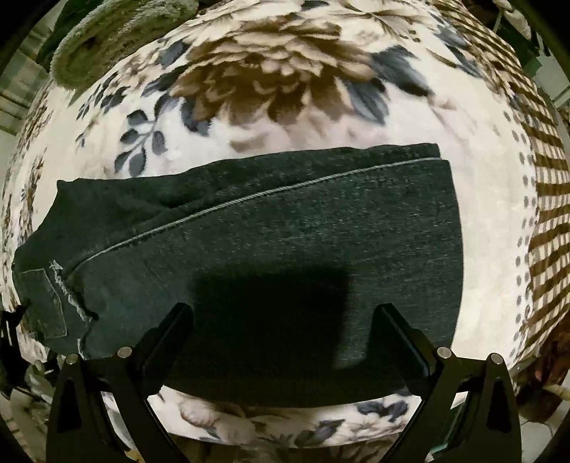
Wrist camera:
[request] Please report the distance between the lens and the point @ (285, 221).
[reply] approx. 11.1 centimetres
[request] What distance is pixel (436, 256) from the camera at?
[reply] approx. 10.2 centimetres
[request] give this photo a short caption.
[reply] folded dark garment on floral fabric
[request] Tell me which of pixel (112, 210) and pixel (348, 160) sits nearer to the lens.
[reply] pixel (348, 160)
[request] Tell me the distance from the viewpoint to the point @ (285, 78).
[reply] approx. 12.5 centimetres
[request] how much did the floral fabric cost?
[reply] i can't tell what it cost from a photo.
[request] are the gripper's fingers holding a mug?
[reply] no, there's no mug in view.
